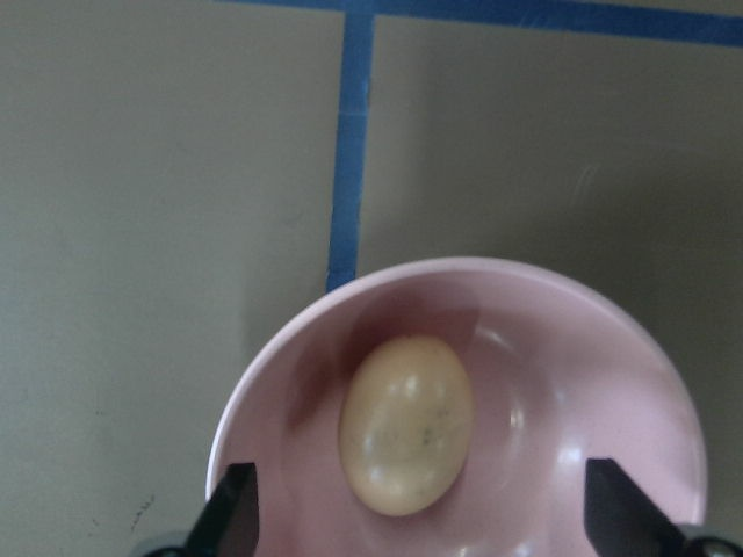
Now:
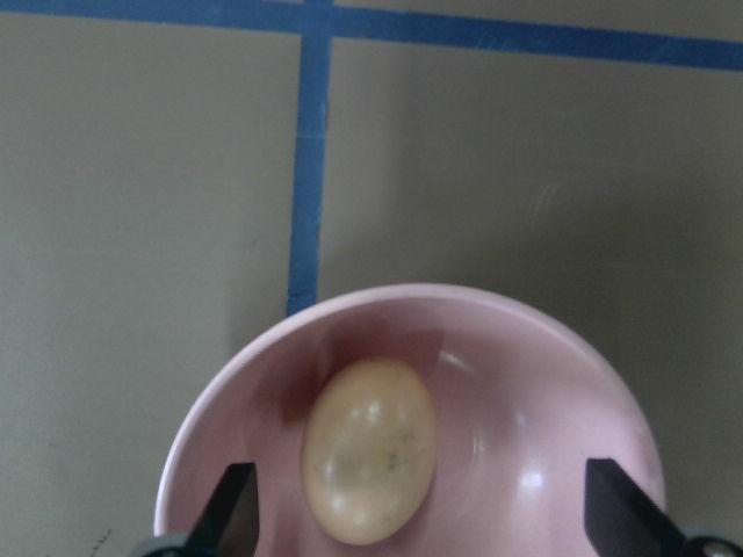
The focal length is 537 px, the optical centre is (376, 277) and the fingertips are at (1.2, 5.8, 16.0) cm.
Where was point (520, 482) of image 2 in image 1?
[556, 459]
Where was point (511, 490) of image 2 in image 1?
[547, 467]
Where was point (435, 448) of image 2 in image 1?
[471, 423]
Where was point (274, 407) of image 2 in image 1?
[313, 384]
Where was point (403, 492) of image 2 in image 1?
[438, 466]
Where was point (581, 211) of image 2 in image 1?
[622, 192]
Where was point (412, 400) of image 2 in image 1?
[449, 377]
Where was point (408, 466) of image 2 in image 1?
[443, 441]
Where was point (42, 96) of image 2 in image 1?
[92, 73]
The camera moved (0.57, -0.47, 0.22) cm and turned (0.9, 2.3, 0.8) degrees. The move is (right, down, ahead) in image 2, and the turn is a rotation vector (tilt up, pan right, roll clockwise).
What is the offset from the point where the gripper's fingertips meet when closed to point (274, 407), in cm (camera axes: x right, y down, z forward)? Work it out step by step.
In image 1: (313, 384)
Lens distortion: small
Without the rotation = (313, 384) rotated by (-0.9, -2.3, -0.8) degrees = (292, 394)
Parallax in x = 292 − 274 = 18 px
Pixels from centre = 292 − 376 = -84 px
Depth = (focal length × move right − pixels from centre × move ahead) / parallax = (537 × 0.57 − (-84) × 0.22) / 18 = (306.09 − (-18.48)) / 18 = 324.57 / 18 = 18.0 cm
Right of the camera = (x − centre x) × depth / focal length = (274 − 376) × 18.0 / 537 = -3.4 cm
Down from the camera = (y − centre y) × depth / focal length = (407 − 277) × 18.0 / 537 = 4.4 cm
From the fingertips = (right, down, depth) − fingertips = (-3.4, 4.4, 18.0) − (1.2, 5.8, 16.0) = (-4.6, -1.4, 2.0) cm
Between the fingers? no
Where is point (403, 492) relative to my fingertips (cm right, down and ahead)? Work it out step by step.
In image 1: (438, 466)
Lens distortion: small
Without the rotation = (438, 466) rotated by (-0.9, -2.3, -0.8) degrees = (419, 474)
Parallax in y = 474 − 492 = -18 px
Pixels from centre = 474 − 277 = 197 px
Depth = (focal length × move down − pixels from centre × move ahead) / parallax = (537 × (-0.47) − 197 × 0.22) / (-18) = (-252.39 − 43.34) / (-18) = -295.73 / (-18) = 16.4 cm
Right of the camera = (x − centre x) × depth / focal length = (403 − 376) × 16.4 / 537 = 0.8 cm
Down from the camera = (y − centre y) × depth / focal length = (492 − 277) × 16.4 / 537 = 6.6 cm
From the fingertips = (right, down, depth) − fingertips = (0.8, 6.6, 16.4) − (1.2, 5.8, 16.0) = (-0.4, 0.8, 0.4) cm
Between the fingers? yes
